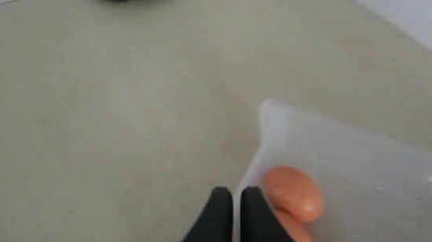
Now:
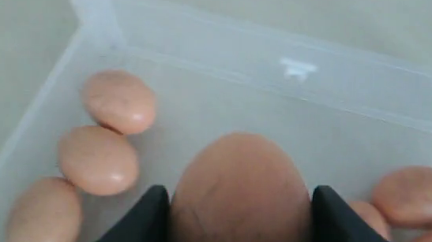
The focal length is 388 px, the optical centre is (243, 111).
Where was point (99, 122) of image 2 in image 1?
[278, 207]
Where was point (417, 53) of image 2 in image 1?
out of view
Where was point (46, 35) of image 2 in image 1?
[229, 132]
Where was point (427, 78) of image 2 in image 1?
out of view
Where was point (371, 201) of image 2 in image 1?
out of view
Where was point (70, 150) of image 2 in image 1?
hidden
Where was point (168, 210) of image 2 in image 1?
on the gripper
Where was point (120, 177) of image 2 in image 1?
out of view
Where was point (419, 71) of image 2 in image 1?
out of view
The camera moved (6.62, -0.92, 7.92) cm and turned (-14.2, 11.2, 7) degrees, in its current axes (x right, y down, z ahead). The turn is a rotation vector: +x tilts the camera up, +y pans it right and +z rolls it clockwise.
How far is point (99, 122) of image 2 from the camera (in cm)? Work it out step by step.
Same point in image 1: (278, 207)
Lens distortion: small
Corrected for the turn = (278, 207) rotated by (14.2, -11.2, -7) degrees = (207, 109)
Parallax in x = 207 - 99 = 108 px
Pixels from centre = 207 - 243 = -36 px
Depth = (focal length · move right - pixels from centre · move ahead) / parallax = (388 · 6.62 - (-36) · 7.92) / 108 = (2568.56 - (-285.12)) / 108 = 2853.68 / 108 = 26.4 cm
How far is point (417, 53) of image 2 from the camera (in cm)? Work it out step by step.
Same point in image 1: out of view, so can't triangulate
Depth ≈ 35.4 cm
